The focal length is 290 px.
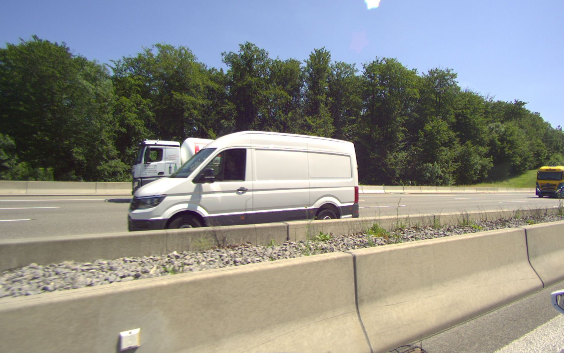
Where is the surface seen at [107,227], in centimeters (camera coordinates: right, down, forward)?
(-470, 124, 770)

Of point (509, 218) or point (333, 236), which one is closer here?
point (333, 236)

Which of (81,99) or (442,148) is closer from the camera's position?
(81,99)

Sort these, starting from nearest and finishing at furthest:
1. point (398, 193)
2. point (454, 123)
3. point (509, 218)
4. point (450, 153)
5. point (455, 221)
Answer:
point (455, 221) < point (509, 218) < point (398, 193) < point (450, 153) < point (454, 123)

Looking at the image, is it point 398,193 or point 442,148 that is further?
point 442,148

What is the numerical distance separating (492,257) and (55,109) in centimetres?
5247

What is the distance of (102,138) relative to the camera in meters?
40.3

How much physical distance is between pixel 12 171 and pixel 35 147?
414cm

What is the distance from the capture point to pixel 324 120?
63926 millimetres

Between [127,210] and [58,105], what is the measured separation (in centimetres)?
4132

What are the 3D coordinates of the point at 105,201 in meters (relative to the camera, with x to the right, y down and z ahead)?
(-8.44, 1.05, 13.64)

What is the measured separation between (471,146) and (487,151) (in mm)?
10933

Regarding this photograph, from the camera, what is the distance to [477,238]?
3.73 meters

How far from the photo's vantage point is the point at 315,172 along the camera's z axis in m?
7.54

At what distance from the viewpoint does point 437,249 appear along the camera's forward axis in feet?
10.7

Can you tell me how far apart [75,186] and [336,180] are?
18.5 m

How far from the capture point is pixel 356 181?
8.28 meters

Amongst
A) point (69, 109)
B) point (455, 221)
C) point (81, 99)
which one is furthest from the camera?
point (69, 109)

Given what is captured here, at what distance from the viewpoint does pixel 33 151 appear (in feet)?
130

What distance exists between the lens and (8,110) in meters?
40.0

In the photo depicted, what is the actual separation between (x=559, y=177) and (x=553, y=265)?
41334mm

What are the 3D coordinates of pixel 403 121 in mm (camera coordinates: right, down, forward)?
(32467, -15060, 78804)

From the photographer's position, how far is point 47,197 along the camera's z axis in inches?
588
